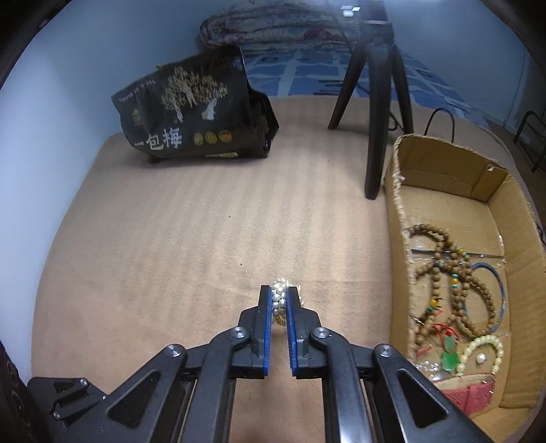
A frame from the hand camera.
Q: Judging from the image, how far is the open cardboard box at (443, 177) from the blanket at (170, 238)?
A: 30.6 cm.
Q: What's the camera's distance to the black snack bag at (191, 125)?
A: 21.9 cm.
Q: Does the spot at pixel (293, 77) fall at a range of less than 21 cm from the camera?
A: No.
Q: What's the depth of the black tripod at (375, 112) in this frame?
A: 15.0 cm.
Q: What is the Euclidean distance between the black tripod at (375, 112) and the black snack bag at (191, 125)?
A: 20.7 cm.
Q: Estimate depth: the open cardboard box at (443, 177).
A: 16.4 cm.
